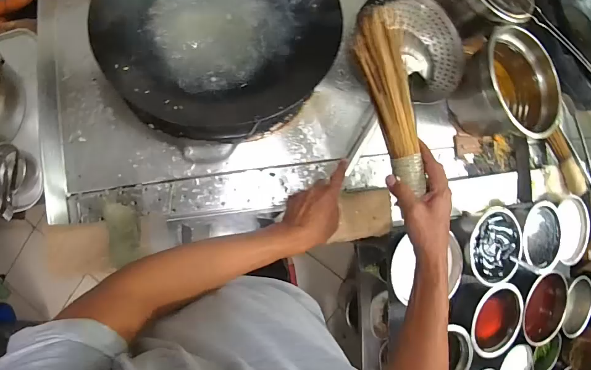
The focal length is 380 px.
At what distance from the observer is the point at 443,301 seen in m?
0.456

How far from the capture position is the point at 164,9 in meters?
0.647

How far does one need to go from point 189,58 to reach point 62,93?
30.7cm

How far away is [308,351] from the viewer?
335mm

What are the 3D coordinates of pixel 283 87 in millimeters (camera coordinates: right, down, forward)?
(-17, -164, 632)

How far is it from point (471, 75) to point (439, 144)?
0.576 ft

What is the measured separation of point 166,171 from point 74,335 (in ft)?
1.673

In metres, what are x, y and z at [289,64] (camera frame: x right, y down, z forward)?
(-0.005, -0.208, 0.640)

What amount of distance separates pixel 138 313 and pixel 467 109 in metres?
0.795

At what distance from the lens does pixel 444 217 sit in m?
0.474

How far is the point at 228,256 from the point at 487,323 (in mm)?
592

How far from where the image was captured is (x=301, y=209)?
22.57 inches

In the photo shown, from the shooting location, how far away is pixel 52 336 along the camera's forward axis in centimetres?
24.2

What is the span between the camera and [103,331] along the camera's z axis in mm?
276

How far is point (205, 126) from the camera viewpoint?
1.945 ft

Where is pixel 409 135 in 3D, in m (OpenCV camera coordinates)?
(0.157, -0.066, 0.500)

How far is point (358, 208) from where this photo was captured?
0.754m
